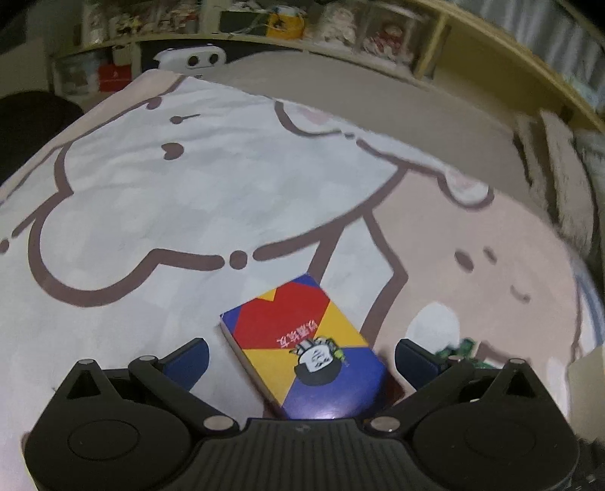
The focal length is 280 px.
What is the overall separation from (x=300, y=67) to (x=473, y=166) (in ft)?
1.402

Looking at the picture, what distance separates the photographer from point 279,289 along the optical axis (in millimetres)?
157

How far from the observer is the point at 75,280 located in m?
0.136

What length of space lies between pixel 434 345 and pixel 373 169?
18.7 cm

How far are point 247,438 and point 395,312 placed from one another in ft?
0.483

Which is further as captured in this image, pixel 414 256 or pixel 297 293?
pixel 414 256

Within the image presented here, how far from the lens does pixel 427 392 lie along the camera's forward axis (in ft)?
0.239

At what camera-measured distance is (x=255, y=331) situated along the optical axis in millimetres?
139

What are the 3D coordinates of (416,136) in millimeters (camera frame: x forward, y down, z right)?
(398, -230, 189)

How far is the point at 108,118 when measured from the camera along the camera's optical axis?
233 mm

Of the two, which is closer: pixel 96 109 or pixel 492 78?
pixel 96 109

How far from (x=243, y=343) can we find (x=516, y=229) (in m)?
0.350

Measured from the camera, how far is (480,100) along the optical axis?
0.759 m

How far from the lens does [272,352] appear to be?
13.4cm

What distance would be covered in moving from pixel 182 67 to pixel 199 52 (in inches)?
2.84

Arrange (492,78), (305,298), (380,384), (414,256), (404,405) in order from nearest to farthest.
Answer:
(404,405) → (380,384) → (305,298) → (414,256) → (492,78)

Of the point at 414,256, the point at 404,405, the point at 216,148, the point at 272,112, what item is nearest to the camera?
the point at 404,405

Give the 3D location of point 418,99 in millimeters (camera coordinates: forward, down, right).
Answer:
(549, -432, 285)

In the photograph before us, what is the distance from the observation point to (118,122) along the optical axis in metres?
0.231

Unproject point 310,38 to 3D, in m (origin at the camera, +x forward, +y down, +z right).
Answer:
(0.659, -0.754, 0.027)

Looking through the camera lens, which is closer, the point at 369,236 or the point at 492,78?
the point at 369,236

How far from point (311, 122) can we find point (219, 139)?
0.113 metres

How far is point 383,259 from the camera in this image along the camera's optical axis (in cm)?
20.4
